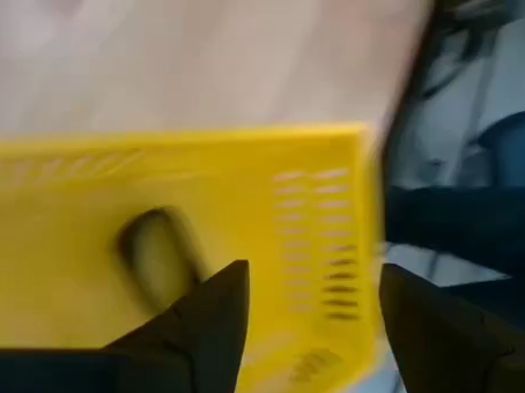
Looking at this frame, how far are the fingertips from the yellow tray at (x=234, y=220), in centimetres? Approximately 8 cm.
